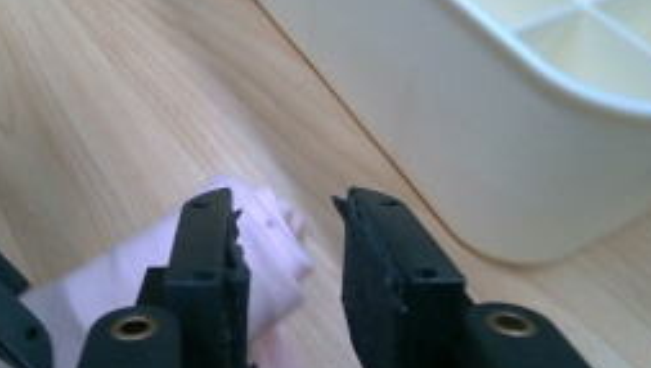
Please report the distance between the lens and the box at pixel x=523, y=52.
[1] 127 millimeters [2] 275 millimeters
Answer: 1
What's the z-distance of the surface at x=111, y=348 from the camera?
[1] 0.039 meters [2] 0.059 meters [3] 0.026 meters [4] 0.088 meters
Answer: 2
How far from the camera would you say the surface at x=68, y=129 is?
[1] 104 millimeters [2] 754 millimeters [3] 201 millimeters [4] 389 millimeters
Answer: 3
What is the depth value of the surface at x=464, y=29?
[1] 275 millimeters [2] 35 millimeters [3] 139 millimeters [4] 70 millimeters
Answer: 3
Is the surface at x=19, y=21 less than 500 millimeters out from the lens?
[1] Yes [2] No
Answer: 1
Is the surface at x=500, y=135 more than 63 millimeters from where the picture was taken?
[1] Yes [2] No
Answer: 1
